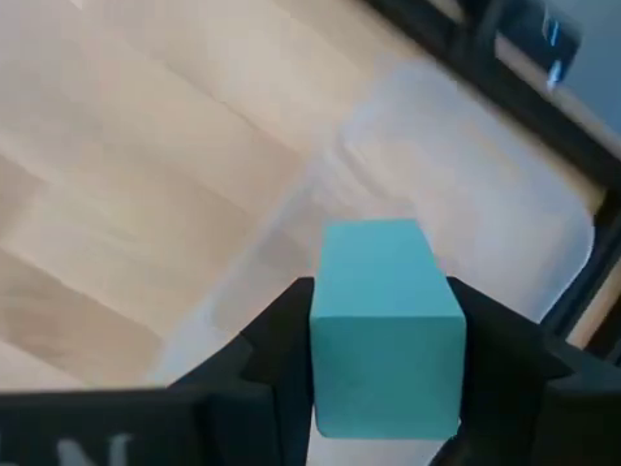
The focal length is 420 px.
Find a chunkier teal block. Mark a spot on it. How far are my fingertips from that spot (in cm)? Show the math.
Where the fingertips would meet: at (371, 300), depth ~ 10.9 cm
Chunkier teal block: at (388, 318), depth ~ 7.9 cm
Ahead = object depth - fingertip depth = 7.9 - 10.9 = -3.0 cm
Right of the fingertips ~ 0.0 cm
Down from the fingertips ~ -0.2 cm
Total distance = sqrt(ahead**2 + right**2 + down**2) = sqrt((-3.0)**2 + 0.0**2 + (-0.2)**2) = 3.0 cm
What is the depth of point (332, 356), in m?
0.080
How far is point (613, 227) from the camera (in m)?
0.267
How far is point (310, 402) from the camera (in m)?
0.087
